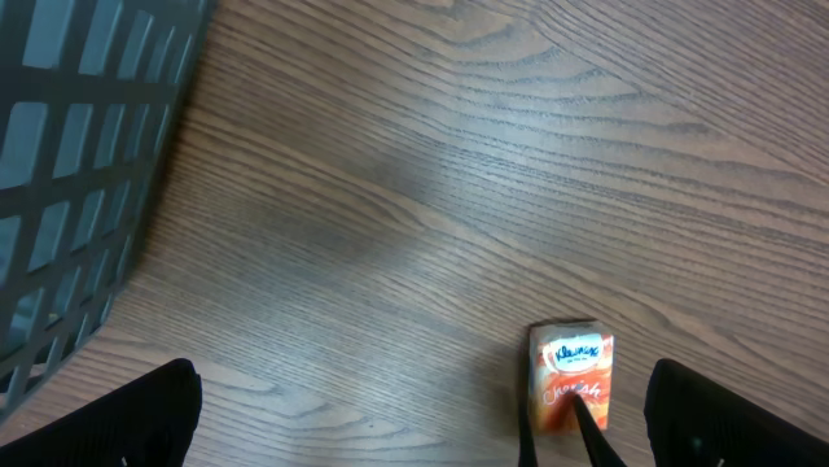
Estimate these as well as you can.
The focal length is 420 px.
[request] How far away from the fingertips is the pack at 569,370?
[reply] approx. 9 inches
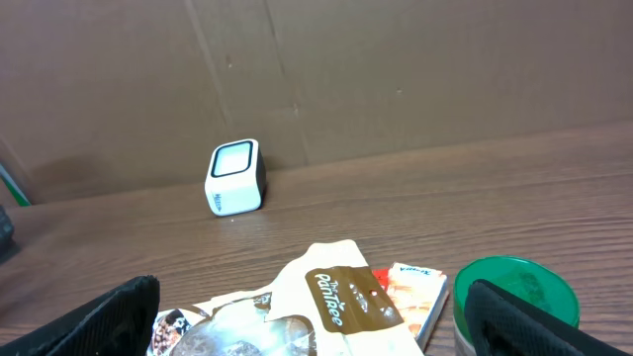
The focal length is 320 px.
[request] How far away from the fingertips is the white barcode scanner?
[reply] approx. 17 inches
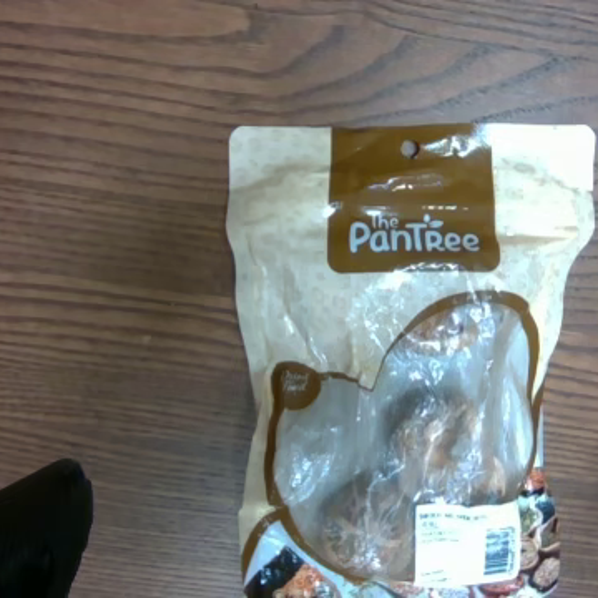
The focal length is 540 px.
[request] How far away from the fingertips is the tan Pantree snack pouch at 404,366?
[reply] approx. 5 inches
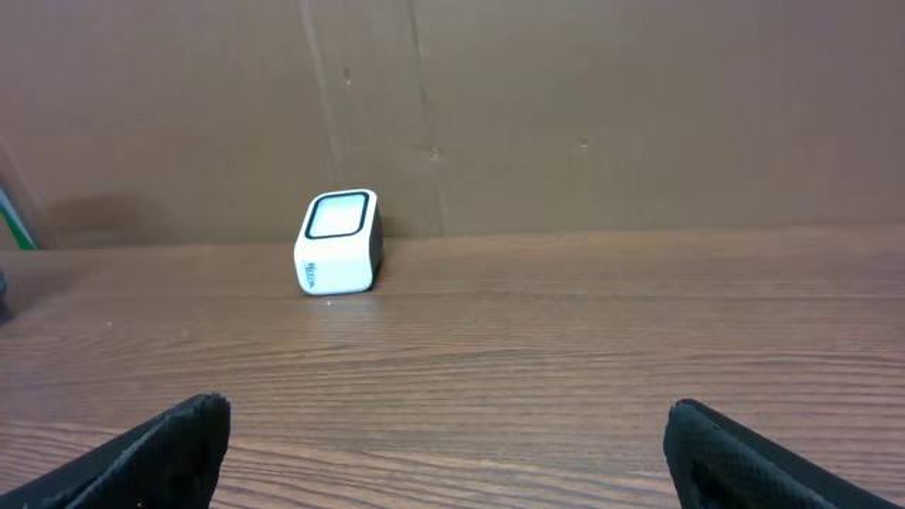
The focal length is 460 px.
[request] How far away from the fingertips is the scanner at 340,242?
[reply] approx. 17 inches
